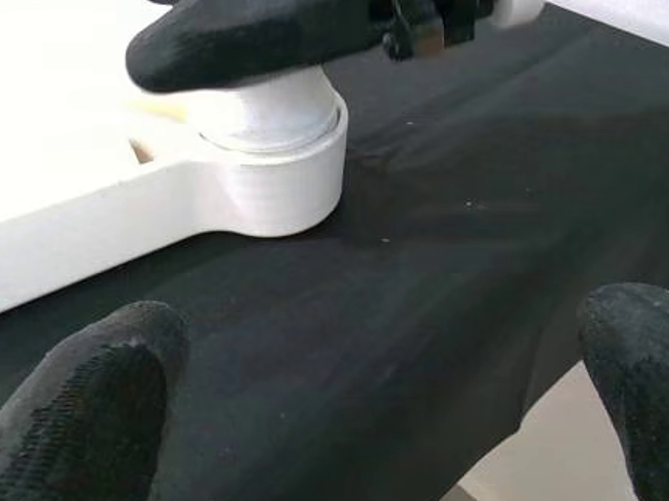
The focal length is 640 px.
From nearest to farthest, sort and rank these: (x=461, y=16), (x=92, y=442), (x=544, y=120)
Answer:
(x=92, y=442), (x=461, y=16), (x=544, y=120)

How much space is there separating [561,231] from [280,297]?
0.107 meters

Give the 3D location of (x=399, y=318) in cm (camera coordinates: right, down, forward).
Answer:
(2.0, 2.1, 19.1)

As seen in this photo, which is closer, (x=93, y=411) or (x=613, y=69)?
(x=93, y=411)

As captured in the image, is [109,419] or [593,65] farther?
[593,65]

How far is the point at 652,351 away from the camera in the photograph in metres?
0.076

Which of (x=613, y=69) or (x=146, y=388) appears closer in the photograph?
(x=146, y=388)

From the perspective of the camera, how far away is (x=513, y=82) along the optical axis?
0.296 meters

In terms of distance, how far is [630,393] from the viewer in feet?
0.268

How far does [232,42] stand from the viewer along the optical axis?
0.136 m

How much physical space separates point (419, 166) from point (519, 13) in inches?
3.93

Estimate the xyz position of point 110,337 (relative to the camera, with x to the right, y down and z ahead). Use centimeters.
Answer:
(-3.0, 1.2, 8.6)

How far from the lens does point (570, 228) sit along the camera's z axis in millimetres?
231

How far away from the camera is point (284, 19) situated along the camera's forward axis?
0.447ft

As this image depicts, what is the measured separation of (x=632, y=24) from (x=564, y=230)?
0.699 feet

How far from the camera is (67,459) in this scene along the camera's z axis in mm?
63

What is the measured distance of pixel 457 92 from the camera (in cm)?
28.5

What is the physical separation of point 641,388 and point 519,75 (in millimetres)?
249

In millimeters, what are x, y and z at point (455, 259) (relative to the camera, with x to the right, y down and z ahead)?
(41, 3, 212)

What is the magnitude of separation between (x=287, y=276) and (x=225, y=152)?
0.044 m

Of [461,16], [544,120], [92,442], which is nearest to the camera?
[92,442]

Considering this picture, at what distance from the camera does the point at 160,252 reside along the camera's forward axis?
0.659 feet

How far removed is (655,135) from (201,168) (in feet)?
0.670
